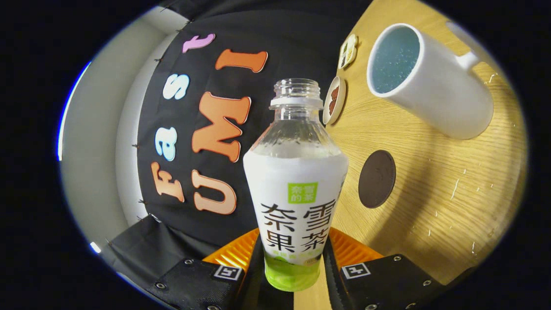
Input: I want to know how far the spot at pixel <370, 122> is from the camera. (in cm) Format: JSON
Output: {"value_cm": 32.1}
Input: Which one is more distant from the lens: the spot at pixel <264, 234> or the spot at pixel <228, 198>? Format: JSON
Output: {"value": "spot at pixel <228, 198>"}
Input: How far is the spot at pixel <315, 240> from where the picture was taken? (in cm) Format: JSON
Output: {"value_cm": 9.0}
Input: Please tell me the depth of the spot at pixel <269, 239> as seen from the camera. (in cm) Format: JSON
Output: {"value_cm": 9.5}
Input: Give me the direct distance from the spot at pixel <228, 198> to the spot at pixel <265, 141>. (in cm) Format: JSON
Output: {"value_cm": 85.3}
